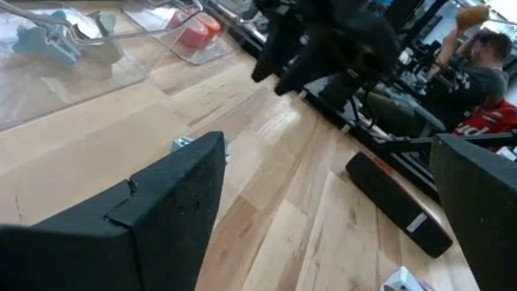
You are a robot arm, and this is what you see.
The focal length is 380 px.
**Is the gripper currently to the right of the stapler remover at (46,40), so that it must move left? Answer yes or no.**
yes

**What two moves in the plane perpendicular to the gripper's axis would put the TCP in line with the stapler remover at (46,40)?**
25.1 centimeters left, then 2.4 centimeters down

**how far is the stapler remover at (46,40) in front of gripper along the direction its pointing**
26.2 centimeters

